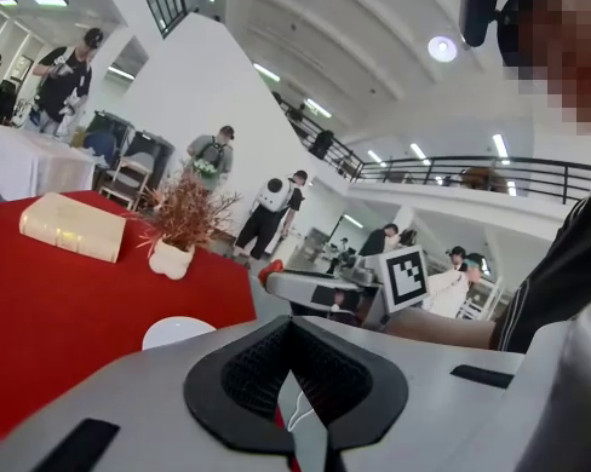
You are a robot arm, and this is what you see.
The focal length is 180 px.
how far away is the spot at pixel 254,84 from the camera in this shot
2657 millimeters.
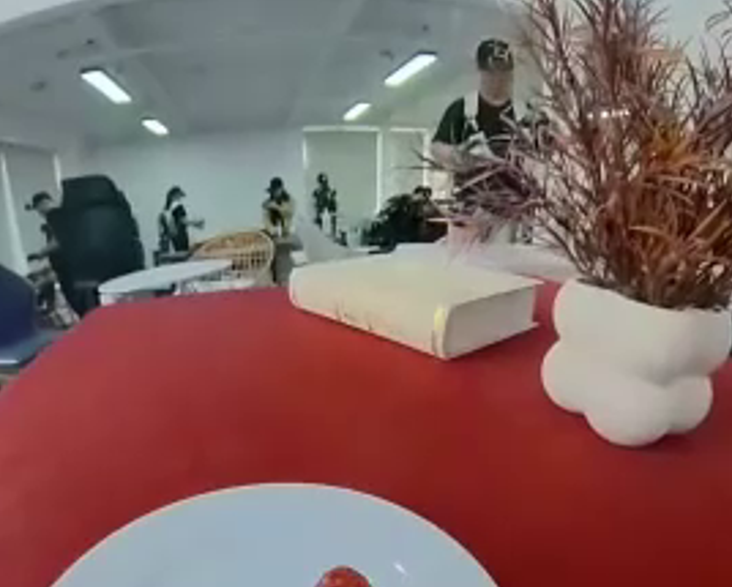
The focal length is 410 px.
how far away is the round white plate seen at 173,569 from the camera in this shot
113 millimeters.
